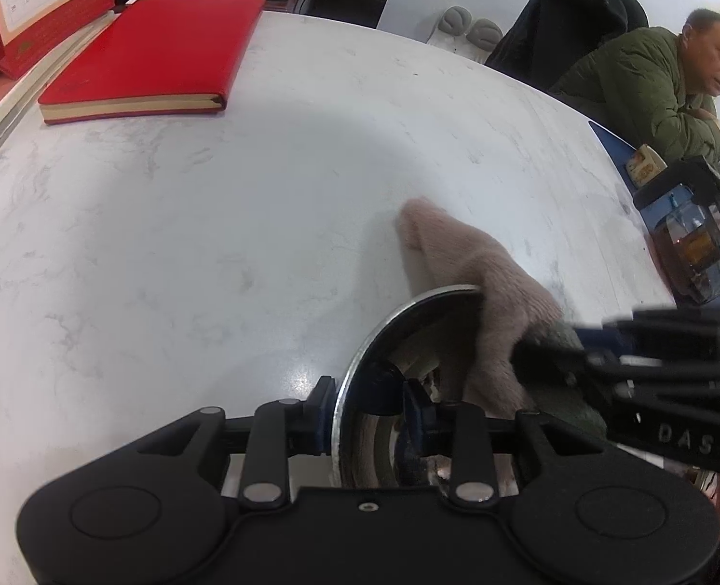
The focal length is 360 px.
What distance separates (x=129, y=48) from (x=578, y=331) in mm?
409

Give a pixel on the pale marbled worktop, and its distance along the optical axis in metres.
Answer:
(264,213), 0.212 metres

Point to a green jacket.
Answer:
(650, 83)

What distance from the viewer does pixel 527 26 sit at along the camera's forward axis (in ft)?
2.794

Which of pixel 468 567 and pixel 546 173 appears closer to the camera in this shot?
pixel 468 567

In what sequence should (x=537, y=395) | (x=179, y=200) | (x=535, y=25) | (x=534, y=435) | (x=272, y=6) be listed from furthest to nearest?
(x=535, y=25), (x=272, y=6), (x=179, y=200), (x=537, y=395), (x=534, y=435)

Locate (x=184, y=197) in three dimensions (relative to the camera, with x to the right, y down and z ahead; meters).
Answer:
(-0.110, -0.060, 0.201)

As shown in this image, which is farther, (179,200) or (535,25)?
(535,25)

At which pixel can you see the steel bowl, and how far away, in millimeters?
(361, 362), 129 millimeters

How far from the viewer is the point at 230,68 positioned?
242 mm

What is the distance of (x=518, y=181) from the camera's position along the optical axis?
1.000 feet

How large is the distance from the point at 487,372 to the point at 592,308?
183mm

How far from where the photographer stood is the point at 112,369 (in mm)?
148

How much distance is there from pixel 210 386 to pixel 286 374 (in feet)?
0.128

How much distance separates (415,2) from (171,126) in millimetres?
1789

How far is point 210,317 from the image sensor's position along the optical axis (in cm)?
17.6

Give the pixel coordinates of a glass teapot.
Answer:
[699,242]

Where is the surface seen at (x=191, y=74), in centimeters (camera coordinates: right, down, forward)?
(-13.6, -17.5, 22.6)

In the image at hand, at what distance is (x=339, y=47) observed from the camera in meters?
0.334

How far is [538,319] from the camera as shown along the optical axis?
0.143 meters

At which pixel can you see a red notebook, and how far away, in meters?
(154, 54), 0.228 meters

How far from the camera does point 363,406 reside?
4.94 inches
